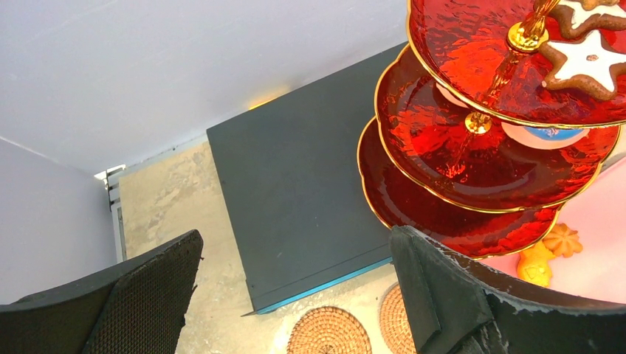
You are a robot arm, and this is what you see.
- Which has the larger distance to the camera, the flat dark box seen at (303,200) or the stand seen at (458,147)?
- the flat dark box
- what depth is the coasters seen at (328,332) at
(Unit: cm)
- roughly 40 centimeters
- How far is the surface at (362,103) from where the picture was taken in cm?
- roughly 46 centimeters
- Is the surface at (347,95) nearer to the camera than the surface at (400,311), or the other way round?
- the surface at (400,311)
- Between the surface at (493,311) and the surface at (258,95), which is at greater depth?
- the surface at (258,95)
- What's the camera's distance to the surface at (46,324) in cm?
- roughly 6 centimeters
